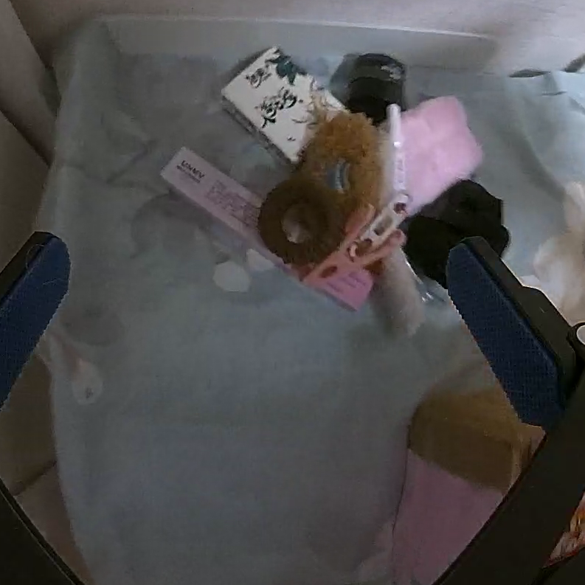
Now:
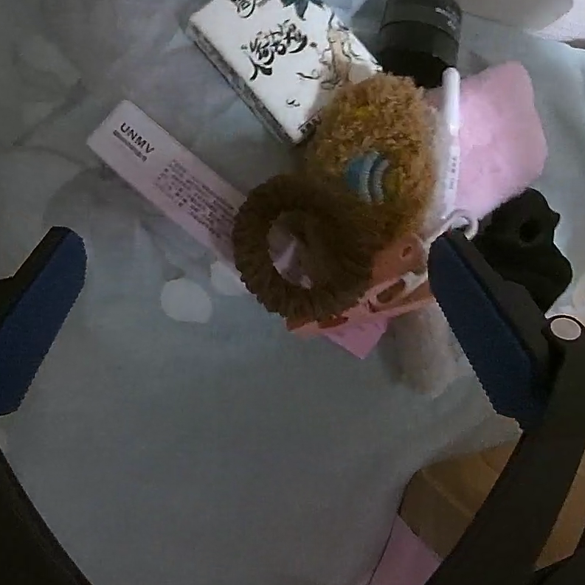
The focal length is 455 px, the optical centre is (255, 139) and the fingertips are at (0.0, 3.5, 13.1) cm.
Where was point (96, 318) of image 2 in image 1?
[167, 294]
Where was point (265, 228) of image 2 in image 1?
[280, 219]
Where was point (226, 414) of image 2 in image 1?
[264, 358]
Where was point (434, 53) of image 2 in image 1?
[385, 97]
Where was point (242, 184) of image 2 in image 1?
[261, 192]
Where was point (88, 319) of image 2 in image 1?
[162, 295]
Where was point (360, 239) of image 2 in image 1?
[337, 213]
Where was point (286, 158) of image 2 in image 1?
[289, 174]
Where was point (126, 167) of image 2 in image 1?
[187, 188]
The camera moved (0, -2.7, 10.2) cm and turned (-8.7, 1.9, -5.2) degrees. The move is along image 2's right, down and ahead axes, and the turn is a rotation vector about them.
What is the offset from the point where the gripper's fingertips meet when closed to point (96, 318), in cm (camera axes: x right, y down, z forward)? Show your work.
Match in image 1: (167, 294)
Lens distortion: too large to triangulate
Depth ≈ 16.8 cm
Right of the camera ≈ -6.5 cm
Down from the camera ≈ 7.3 cm
Offset = (right, down, depth) − fingertips = (-6.5, 7.3, 16.8) − (0.0, 3.5, 13.1) = (-6.5, 3.8, 3.7) cm
Between the fingers? no
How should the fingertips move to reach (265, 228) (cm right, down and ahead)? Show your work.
Match in image 1: (280, 219)
Lens distortion: small
With the camera's turn undone = (280, 219) rotated by (8.7, -1.9, 5.2) degrees = (260, 150)
Shift in y = 150 − 228 = -78 px
Pixels from centre = 150 − 139 = 11 px
Depth = (focal length × move down − pixels from centre × move ahead) ÷ shift = (455 × (-2.7) − 11 × 10.2) ÷ (-78) = (-1228.5 − 112.2) ÷ (-78) = -1340.7 ÷ (-78) = 17.2 cm
Right of the camera = (x − centre x) × depth ÷ focal length = (265 − 255) × 17.2 ÷ 455 = 0.4 cm
Down from the camera = (y − centre y) × depth ÷ focal length = (228 − 139) × 17.2 ÷ 455 = 3.4 cm
Offset = (right, down, depth) − fingertips = (0.4, 3.4, 17.2) − (0.0, 3.5, 13.1) = (0.4, -0.1, 4.1) cm
Between the fingers? no
